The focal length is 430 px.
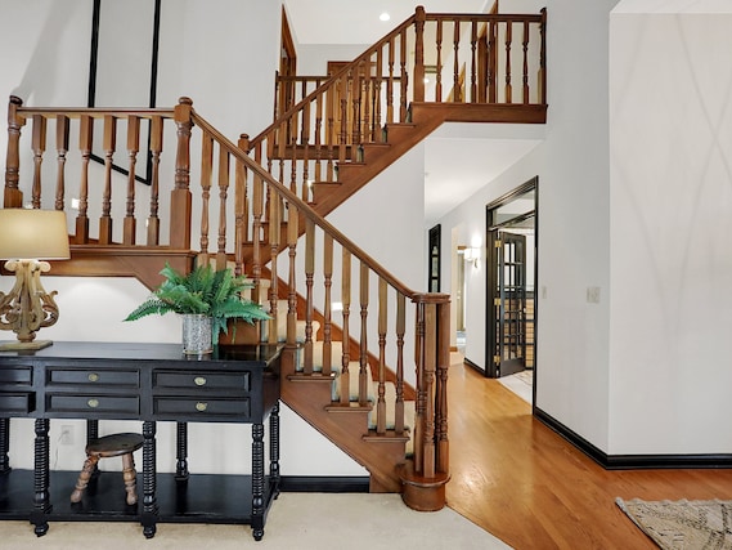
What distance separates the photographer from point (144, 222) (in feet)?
14.0

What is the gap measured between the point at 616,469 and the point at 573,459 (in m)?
0.28

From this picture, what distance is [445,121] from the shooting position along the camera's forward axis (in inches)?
161

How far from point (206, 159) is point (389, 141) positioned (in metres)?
1.98

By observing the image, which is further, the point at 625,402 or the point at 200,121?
the point at 625,402

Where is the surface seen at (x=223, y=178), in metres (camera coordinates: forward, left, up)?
(2.54, 0.84, 0.57)

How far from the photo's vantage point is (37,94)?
8.96 feet

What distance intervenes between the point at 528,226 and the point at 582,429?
14.2 feet

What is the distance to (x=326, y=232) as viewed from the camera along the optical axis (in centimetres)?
247

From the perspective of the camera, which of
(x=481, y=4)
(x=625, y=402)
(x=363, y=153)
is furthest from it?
(x=481, y=4)

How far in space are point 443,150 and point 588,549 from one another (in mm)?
3501

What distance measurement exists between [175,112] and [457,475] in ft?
9.27

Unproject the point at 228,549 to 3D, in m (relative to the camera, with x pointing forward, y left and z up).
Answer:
(2.03, 0.64, -1.28)

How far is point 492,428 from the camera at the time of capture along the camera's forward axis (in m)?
3.80

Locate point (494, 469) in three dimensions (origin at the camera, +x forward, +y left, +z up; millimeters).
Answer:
(2926, -872, -1316)

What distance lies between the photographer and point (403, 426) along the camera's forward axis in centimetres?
251

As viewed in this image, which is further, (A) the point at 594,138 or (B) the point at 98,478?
(A) the point at 594,138

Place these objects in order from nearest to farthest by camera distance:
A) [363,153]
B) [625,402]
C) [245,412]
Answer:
1. [245,412]
2. [625,402]
3. [363,153]

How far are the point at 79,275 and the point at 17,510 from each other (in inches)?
48.2

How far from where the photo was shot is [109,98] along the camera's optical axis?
11.5ft

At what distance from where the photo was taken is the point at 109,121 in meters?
2.49

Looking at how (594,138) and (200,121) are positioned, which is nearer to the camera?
(200,121)

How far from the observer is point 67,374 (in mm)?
2067
